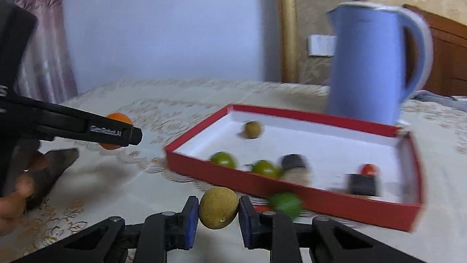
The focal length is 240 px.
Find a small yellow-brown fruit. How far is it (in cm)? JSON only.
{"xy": [219, 208], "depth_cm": 12.7}
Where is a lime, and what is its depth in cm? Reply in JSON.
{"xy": [285, 203], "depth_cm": 21.5}
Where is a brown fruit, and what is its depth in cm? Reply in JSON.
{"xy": [252, 129], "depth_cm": 37.7}
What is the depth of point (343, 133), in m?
0.357
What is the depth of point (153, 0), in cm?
106.5
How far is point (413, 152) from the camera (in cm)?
25.6
